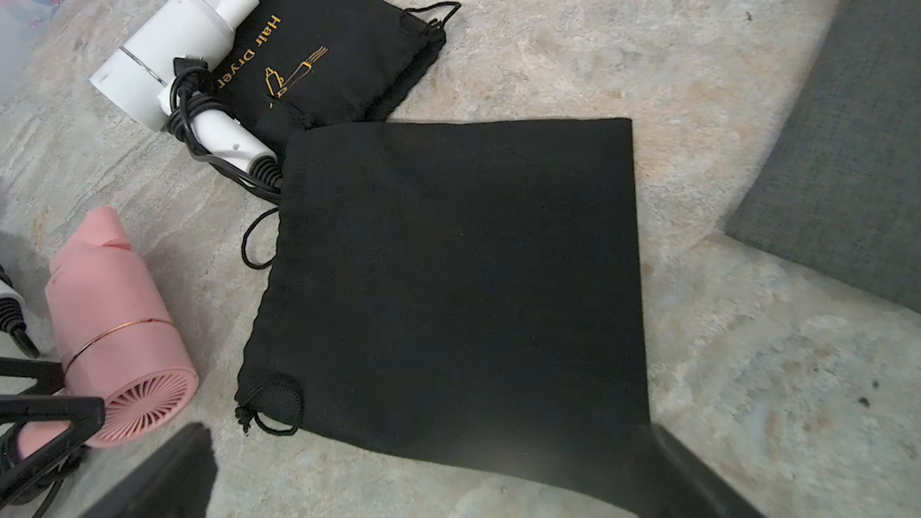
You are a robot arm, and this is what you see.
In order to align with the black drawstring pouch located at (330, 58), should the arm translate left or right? left
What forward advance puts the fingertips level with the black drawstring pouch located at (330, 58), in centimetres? 37.8 cm
